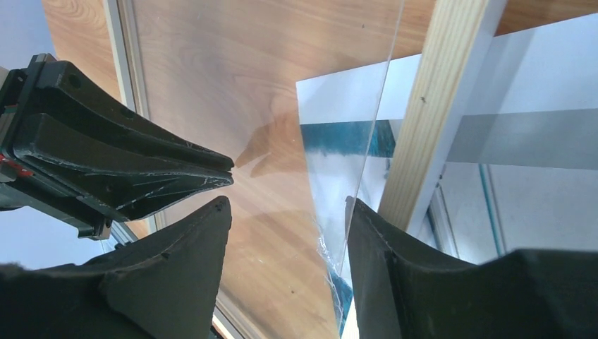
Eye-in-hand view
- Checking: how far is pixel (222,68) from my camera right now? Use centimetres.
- 23.5 centimetres.
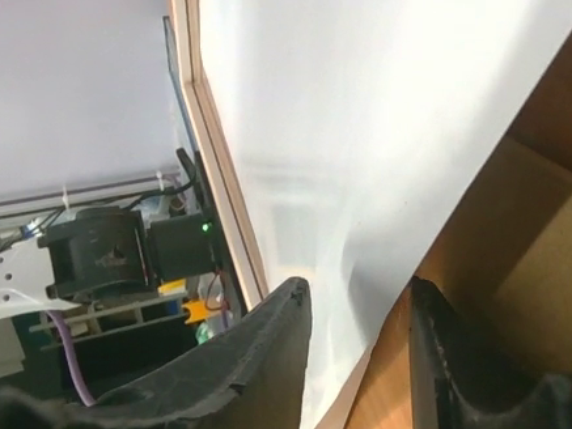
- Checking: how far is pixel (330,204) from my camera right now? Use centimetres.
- 19.9 centimetres.
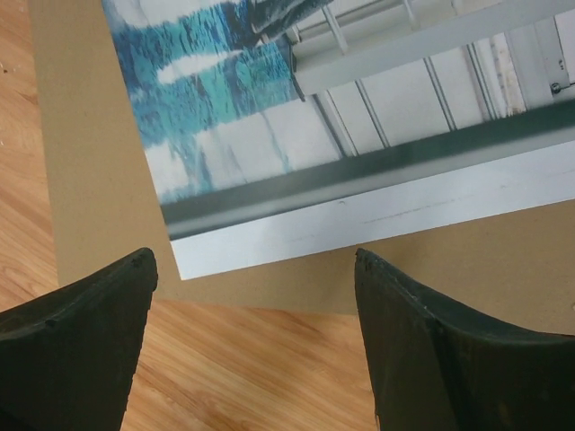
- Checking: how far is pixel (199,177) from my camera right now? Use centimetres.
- 23.4 centimetres.
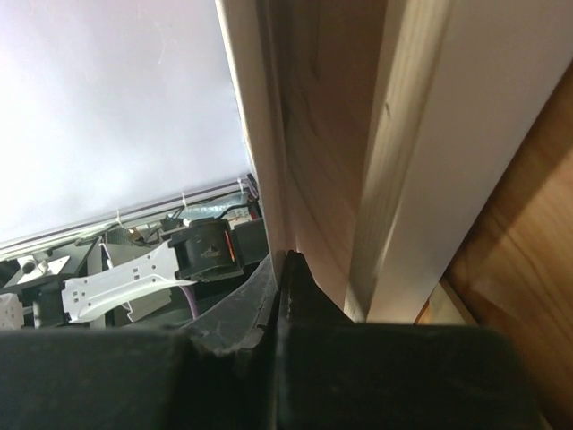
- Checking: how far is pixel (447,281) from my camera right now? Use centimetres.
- 10.5 centimetres.
